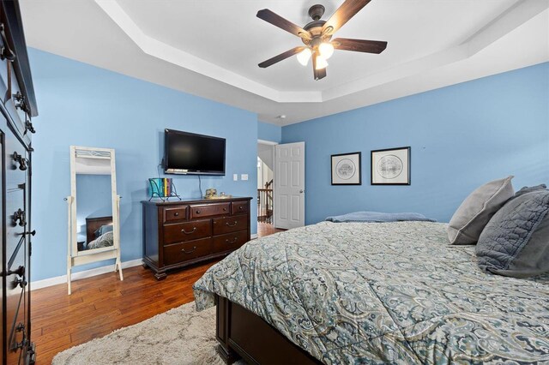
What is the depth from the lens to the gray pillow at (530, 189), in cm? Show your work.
Opposite edges: (515, 194), (546, 185)
Physical size across the line of sight ≈ 18.9 cm
Size in pixels = sqrt((546 - 515)^2 + (194 - 185)^2) = 32 px
Focal length ≈ 230 px
Distance = focal length * physical size / size in pixels = 230 * 18.9 / 32 = 135.8 cm
